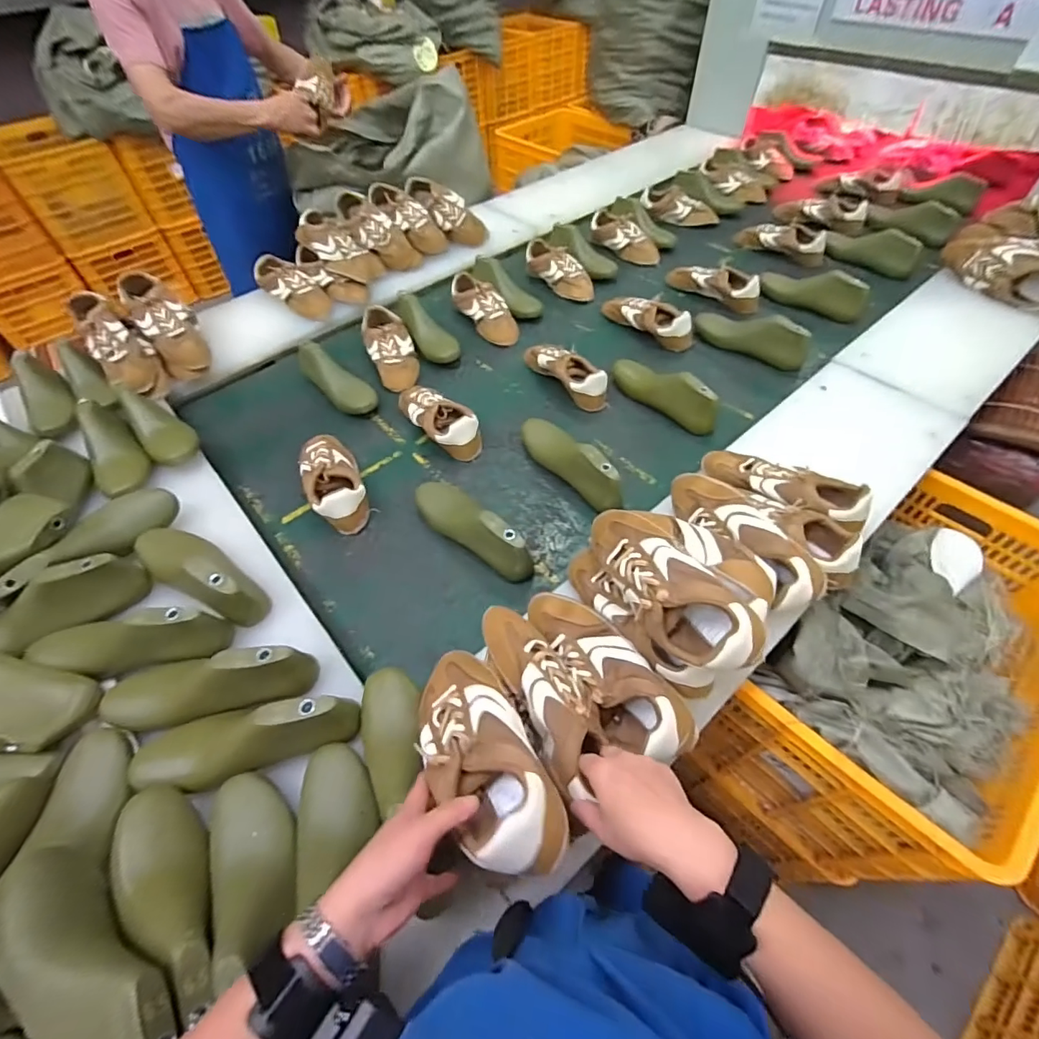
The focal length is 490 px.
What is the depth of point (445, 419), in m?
0.883
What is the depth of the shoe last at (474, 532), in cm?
74.7
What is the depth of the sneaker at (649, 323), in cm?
108.0
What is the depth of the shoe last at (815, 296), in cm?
110.4
